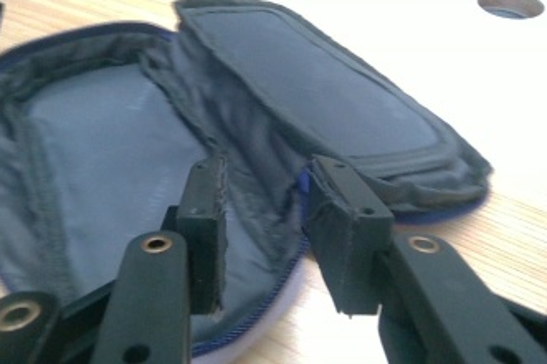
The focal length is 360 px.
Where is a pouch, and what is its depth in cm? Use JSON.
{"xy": [114, 101], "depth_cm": 23.4}
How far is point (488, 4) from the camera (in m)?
0.301
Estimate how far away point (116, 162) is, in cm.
20.4
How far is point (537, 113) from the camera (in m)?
0.216
